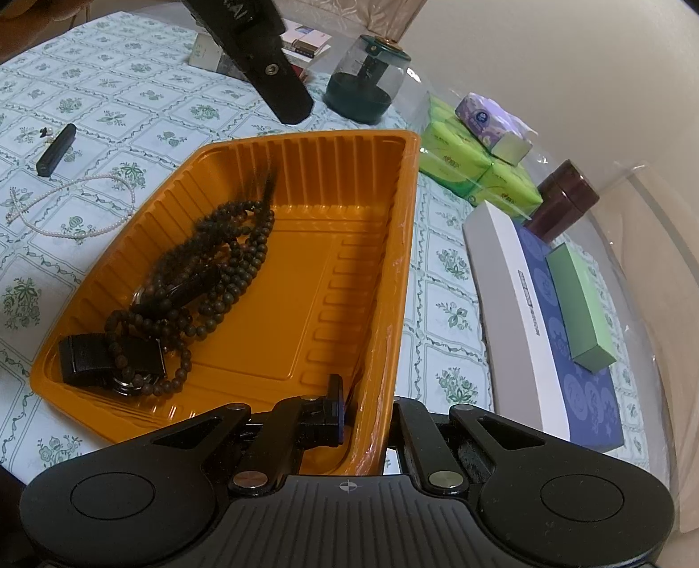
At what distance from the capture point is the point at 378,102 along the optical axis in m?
0.533

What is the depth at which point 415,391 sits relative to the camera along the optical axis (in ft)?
0.926

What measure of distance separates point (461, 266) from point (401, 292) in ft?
1.018

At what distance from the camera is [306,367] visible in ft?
0.613

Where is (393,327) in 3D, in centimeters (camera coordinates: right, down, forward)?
(1.6, 1.6, 12.2)

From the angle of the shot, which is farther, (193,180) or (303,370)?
(193,180)

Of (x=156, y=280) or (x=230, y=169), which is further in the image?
(x=230, y=169)

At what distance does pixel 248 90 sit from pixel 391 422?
0.554 metres

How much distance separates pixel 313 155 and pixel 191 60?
43.6 centimetres

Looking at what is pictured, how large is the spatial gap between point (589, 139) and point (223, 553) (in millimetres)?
1723

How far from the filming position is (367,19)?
1.486m

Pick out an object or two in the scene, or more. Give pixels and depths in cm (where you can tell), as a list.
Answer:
- orange tray (393,245): 15.1 cm
- dark beads (221,300): 21.9 cm
- pearl necklace (72,209)
- black bar (56,149)

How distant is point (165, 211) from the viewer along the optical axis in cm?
23.5

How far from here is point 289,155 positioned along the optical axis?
0.271 meters

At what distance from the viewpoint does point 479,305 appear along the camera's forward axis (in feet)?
1.297

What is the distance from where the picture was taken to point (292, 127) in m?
0.439

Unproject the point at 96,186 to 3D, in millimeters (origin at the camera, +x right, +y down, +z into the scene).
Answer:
(-249, -101, 249)

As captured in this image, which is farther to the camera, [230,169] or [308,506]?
[230,169]
